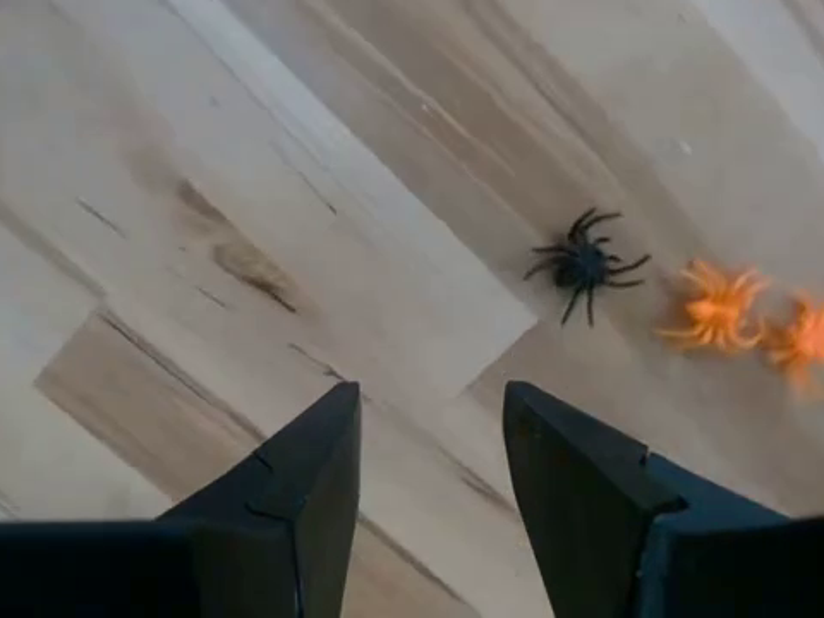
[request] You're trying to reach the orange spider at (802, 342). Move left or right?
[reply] Right
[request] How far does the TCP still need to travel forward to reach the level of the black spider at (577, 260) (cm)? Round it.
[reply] 6 cm
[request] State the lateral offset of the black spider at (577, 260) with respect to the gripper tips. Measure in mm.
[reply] Right: 45 mm
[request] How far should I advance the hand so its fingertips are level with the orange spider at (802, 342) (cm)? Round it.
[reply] 6 cm
